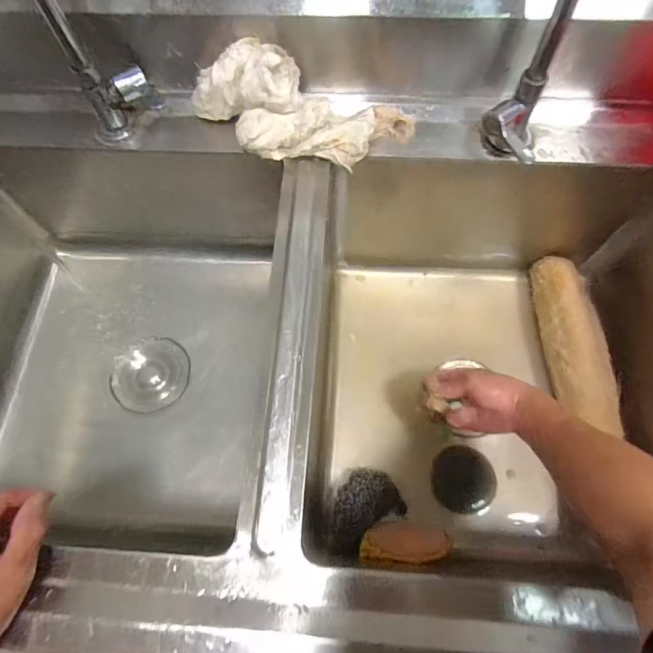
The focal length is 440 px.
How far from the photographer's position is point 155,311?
614 mm

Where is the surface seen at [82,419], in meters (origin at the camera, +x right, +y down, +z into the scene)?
(-0.323, 0.123, 0.580)

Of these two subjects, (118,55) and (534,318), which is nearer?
(118,55)

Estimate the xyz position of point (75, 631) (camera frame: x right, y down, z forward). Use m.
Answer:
(-0.184, 0.224, 0.322)

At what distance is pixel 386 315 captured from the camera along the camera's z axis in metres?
0.656

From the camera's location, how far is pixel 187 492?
567mm

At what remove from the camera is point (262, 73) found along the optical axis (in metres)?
0.428

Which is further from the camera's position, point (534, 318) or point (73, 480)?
point (534, 318)

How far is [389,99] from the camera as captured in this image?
1.737 ft

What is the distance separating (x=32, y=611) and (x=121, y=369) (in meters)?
0.336

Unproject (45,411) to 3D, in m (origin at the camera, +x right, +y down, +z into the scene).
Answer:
(-0.368, 0.111, 0.574)

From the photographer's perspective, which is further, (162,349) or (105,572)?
(162,349)

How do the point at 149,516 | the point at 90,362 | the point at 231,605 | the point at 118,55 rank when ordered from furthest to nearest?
the point at 90,362 → the point at 149,516 → the point at 118,55 → the point at 231,605

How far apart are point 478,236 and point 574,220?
13.0 centimetres

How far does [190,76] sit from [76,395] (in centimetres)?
42.7

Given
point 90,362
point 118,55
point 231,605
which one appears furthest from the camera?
point 90,362

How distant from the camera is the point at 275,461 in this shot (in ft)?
1.177

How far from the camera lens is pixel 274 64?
1.406ft

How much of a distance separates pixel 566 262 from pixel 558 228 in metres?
0.054

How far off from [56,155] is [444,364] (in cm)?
64.0

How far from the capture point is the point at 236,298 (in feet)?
2.134

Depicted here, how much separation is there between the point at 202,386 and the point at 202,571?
0.311 m

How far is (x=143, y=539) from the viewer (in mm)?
532
